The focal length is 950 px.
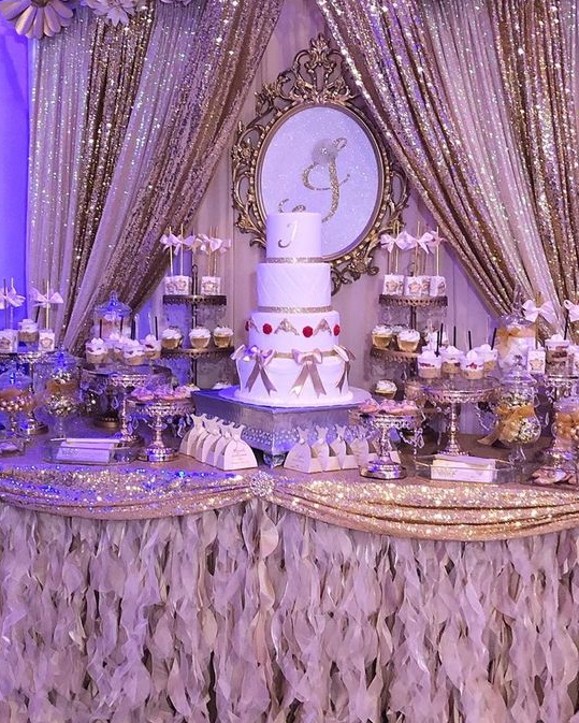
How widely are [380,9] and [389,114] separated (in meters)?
0.34

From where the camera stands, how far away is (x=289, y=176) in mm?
3439

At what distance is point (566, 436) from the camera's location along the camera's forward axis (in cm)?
276

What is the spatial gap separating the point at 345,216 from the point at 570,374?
3.22ft

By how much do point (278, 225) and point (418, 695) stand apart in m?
1.44

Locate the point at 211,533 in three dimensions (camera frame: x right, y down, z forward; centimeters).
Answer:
(-23, 49, 277)

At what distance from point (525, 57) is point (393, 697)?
200cm

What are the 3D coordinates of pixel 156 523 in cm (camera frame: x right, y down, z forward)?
(-39, 47, 280)

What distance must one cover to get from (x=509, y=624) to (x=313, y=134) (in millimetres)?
1782

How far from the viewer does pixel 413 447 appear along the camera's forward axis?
3136 millimetres

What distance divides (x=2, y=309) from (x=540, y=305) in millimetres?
1988

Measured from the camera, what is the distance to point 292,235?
9.75ft

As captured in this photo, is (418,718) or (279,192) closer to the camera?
(418,718)

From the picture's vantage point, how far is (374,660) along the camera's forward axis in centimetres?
275

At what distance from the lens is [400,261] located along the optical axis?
336 centimetres

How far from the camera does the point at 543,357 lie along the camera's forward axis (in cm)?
288

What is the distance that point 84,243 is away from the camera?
11.5 ft

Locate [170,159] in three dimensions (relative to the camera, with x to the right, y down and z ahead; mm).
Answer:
(-417, -706, 3315)

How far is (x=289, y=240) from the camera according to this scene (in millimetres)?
2977

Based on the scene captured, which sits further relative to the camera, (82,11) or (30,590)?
(82,11)

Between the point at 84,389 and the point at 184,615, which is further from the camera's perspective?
the point at 84,389
